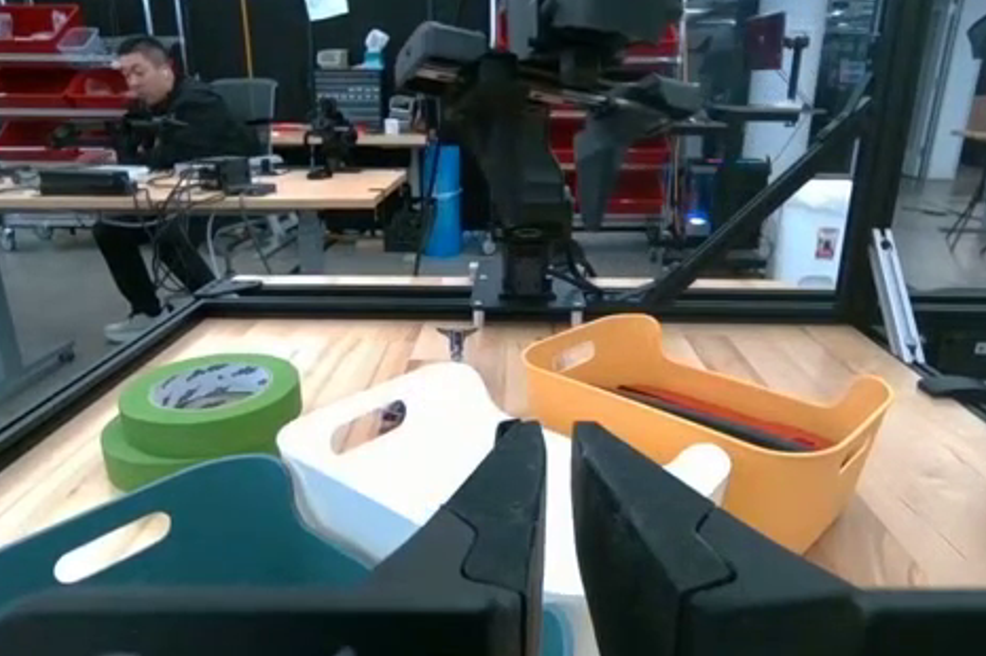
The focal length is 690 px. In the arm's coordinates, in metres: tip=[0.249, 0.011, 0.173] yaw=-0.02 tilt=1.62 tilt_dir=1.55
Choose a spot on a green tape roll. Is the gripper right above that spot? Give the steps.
Green tape roll: at (208, 407)
Where the gripper would land: below the picture
Offset right in the picture ≈ -0.202 m
Offset up in the picture ≈ 0.316 m
Picture right, in the arm's axes = (cos(yaw), sin(yaw)) = (cos(-0.02), sin(-0.02)) = (1.000, -0.020)
Picture up, in the arm's axes = (-sin(yaw), cos(yaw)) = (0.020, 1.000)
Move = offset right × picture right + offset up × picture up = -0.202 × (1.000, -0.020) + 0.316 × (0.020, 1.000) = (-0.196, 0.320) m
New position = tip + move = (0.249, 0.011) + (-0.196, 0.320) = (0.053, 0.331) m
Distance to move = √((-0.196)² + 0.320²) = 0.375 m
Lined up (within 0.02 m)? 0.375 ≥ 0.02, so no
